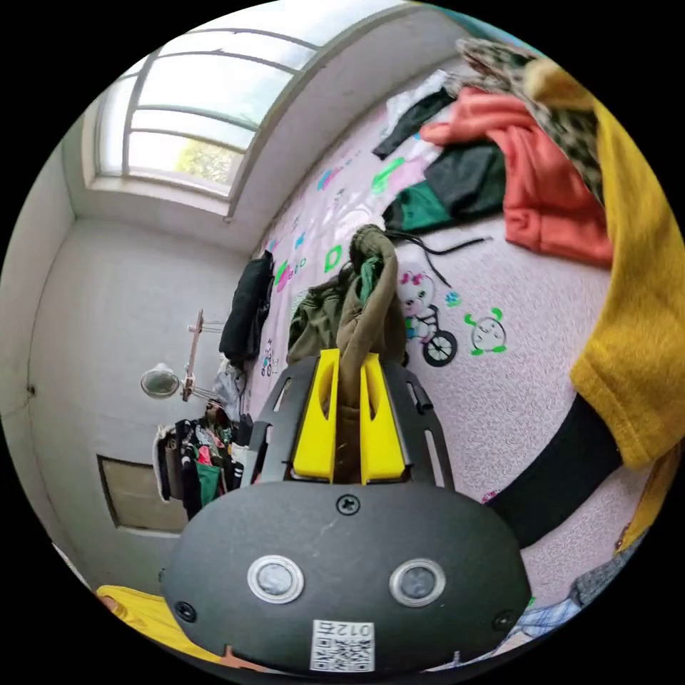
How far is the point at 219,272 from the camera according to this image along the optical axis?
225.0 cm

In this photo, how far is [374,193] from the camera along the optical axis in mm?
570

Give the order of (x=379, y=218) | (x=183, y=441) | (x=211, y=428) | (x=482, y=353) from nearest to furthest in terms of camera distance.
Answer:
1. (x=482, y=353)
2. (x=379, y=218)
3. (x=183, y=441)
4. (x=211, y=428)

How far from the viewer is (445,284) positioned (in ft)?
1.143

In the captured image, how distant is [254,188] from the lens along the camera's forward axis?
5.080 ft

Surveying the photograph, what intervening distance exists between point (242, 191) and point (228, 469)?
7.920 ft

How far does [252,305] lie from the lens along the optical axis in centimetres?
117.7

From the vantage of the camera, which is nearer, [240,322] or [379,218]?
[379,218]

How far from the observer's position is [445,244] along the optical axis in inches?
14.07

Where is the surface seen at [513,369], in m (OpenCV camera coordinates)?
(0.251, 0.030, 0.230)

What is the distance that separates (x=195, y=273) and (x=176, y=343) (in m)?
0.917

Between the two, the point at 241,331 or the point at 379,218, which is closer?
the point at 379,218

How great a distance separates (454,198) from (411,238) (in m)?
0.143

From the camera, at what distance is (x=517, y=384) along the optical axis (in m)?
0.221

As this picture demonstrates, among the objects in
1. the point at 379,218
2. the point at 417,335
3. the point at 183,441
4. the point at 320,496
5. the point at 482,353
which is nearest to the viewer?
the point at 320,496

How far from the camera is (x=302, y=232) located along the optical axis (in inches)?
40.34

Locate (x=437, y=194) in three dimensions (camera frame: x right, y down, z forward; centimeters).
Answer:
(21.5, -35.2, 34.6)

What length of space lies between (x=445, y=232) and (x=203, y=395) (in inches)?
79.67

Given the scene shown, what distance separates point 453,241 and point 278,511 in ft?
1.551

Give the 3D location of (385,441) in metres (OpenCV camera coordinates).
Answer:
(0.016, 0.034, 0.068)

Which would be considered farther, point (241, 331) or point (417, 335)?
point (241, 331)

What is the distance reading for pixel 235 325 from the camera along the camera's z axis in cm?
113.5

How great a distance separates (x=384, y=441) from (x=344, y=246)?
702 mm
